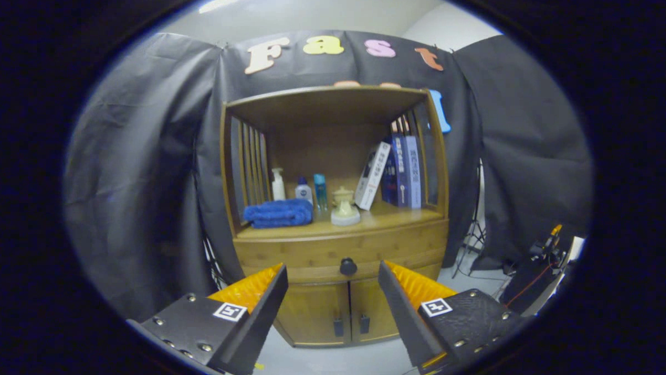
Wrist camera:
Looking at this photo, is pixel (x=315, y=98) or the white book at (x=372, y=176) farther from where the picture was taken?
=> The white book at (x=372, y=176) is the more distant one.
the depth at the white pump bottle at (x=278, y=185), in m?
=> The depth is 0.656 m.
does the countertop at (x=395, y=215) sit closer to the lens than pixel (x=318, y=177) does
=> Yep.
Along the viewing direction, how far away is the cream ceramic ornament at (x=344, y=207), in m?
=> About 0.456 m.
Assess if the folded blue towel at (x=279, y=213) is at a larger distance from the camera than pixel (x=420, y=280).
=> Yep.
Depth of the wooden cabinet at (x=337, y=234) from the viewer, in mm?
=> Estimated at 393 mm.
